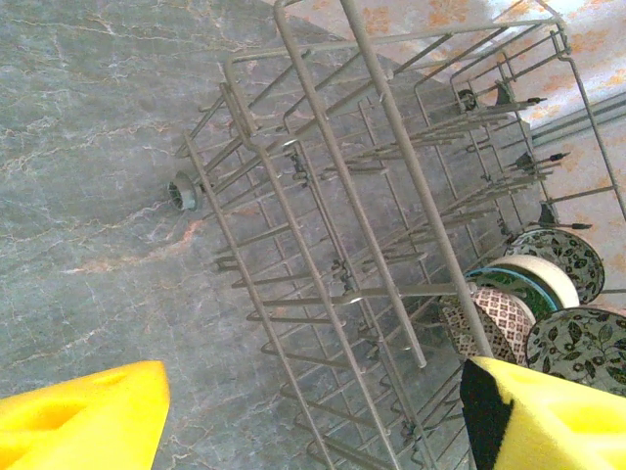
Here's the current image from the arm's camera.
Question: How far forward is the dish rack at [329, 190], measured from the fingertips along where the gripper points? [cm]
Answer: 34.6cm

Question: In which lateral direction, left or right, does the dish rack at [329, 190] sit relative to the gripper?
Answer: Right

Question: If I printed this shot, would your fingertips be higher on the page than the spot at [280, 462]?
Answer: Yes

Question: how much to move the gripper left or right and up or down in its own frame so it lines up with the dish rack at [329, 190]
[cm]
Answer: 1.7cm to the right and 7.2cm down

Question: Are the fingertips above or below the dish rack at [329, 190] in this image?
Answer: Below

